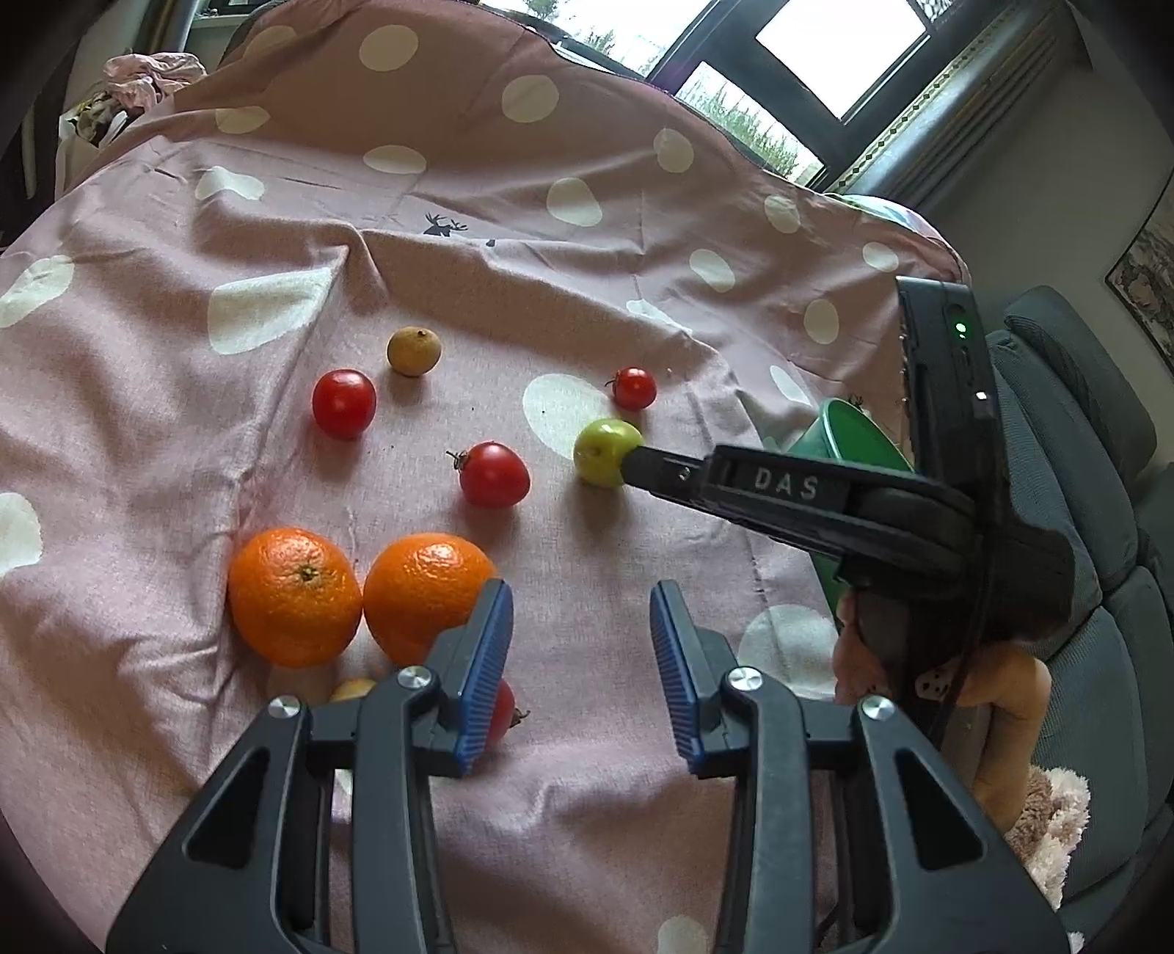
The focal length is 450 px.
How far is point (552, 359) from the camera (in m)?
0.28
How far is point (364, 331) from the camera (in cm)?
21.0
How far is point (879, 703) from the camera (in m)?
0.07
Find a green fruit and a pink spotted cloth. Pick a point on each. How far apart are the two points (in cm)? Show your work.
Green fruit: at (605, 442), depth ≈ 21.2 cm
Pink spotted cloth: at (381, 166), depth ≈ 32.3 cm
Gap across the image ≈ 35.2 cm
Depth gap = 32.3 - 21.2 = 11.1 cm
Straight-line distance = √(gap across the image² + depth gap²) = √(35.2² + 11.1²) = 36.9 cm
